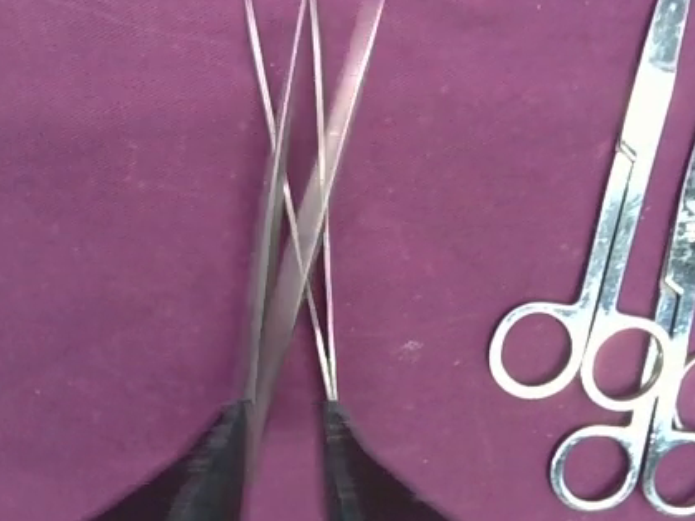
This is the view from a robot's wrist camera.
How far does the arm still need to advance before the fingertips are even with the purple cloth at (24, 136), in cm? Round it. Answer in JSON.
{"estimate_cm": 5}
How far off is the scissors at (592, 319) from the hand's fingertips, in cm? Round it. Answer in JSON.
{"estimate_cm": 9}
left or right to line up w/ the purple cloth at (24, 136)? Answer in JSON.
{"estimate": "left"}
